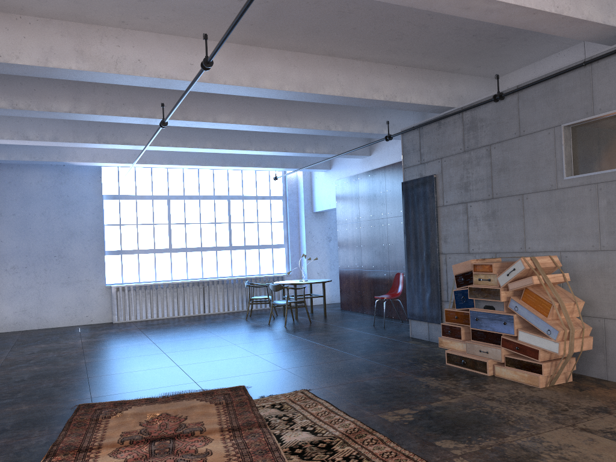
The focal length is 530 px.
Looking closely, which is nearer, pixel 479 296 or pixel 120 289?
pixel 479 296

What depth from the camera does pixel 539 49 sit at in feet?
22.9

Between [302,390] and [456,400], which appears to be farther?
[302,390]

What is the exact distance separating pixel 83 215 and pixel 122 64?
294 inches

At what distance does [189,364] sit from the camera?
723 centimetres

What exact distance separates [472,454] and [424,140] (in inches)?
211

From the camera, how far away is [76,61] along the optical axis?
5.58 metres

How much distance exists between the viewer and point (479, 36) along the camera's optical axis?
6471 mm

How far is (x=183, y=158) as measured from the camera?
11730 mm

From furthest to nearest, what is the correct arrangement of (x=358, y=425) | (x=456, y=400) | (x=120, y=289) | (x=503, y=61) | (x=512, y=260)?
(x=120, y=289), (x=503, y=61), (x=512, y=260), (x=456, y=400), (x=358, y=425)

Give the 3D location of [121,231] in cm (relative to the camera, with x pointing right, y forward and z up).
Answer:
(-500, 1271, 27)

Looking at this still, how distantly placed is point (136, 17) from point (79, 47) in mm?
685

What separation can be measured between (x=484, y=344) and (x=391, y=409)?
174 cm

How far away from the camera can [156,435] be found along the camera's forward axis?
4289 millimetres

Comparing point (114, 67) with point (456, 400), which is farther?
point (114, 67)

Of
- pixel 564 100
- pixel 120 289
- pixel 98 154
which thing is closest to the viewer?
pixel 564 100

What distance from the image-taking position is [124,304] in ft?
40.7

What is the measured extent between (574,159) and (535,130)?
23.2 inches

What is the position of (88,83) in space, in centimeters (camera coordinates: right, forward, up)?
(-333, 730, 218)

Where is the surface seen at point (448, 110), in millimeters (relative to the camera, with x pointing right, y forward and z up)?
(1672, 7572, 1871)

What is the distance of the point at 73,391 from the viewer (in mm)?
6009

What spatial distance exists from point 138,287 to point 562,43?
33.1 feet

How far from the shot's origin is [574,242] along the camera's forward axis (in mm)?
5770
